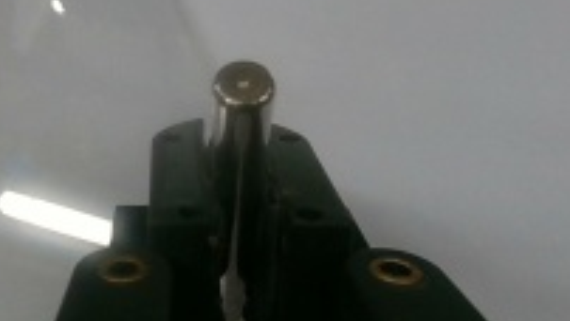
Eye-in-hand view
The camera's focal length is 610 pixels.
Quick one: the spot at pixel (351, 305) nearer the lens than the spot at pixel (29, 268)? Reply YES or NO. YES.
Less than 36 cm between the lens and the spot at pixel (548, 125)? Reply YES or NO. YES.
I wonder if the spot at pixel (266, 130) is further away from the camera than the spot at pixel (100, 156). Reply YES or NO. NO.
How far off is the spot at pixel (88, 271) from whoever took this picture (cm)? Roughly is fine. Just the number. 7
